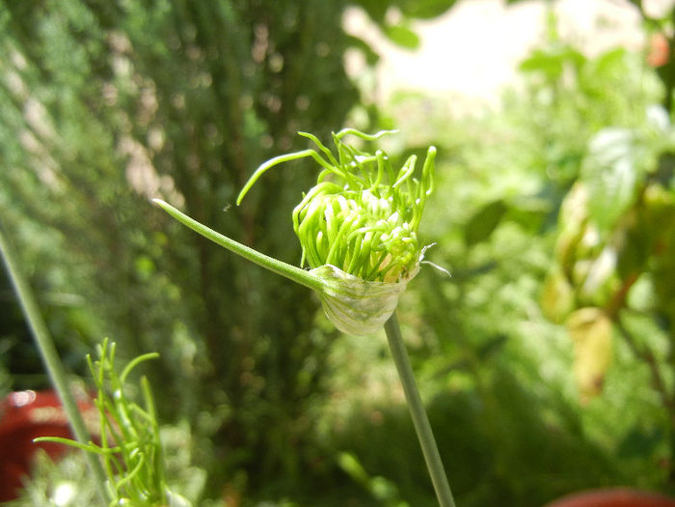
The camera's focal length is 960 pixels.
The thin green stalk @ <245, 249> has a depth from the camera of 0.174m.
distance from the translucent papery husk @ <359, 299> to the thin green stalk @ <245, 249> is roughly 0.032m
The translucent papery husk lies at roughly 0.195m from the camera.
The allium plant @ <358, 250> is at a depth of 0.204m.
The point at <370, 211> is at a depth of 0.215m.
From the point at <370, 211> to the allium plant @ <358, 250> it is 0.014m.
